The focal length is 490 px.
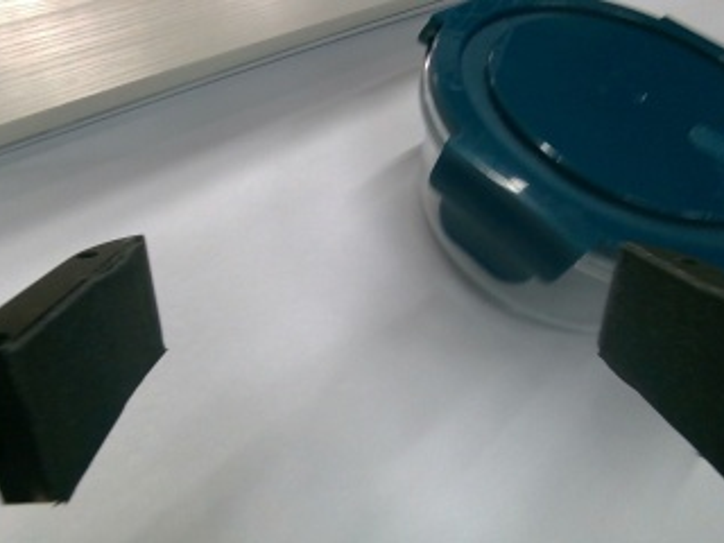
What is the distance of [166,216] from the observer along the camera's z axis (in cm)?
19.6

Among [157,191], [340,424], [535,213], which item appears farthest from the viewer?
[157,191]

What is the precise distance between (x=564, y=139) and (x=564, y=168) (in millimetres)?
13

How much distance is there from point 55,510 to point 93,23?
0.22 meters

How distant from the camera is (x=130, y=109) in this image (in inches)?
8.89

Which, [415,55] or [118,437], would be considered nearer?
[118,437]

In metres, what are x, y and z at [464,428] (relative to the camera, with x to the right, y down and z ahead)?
(0.034, 0.053, 0.166)

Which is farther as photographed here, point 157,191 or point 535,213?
point 157,191

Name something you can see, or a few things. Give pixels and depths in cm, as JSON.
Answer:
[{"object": "container", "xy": [614, 136], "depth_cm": 16.1}]

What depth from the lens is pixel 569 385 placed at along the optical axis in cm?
18.2

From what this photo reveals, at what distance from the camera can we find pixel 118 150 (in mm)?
212

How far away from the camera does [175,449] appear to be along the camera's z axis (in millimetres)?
146

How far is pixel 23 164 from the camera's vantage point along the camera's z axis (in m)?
0.20

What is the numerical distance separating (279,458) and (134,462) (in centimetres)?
4.2

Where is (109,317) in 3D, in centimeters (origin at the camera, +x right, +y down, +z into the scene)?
(-4.1, 0.8, 7.9)

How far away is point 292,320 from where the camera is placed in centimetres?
17.9

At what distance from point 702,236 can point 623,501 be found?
0.287 ft

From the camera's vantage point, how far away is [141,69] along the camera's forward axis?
8.78 inches
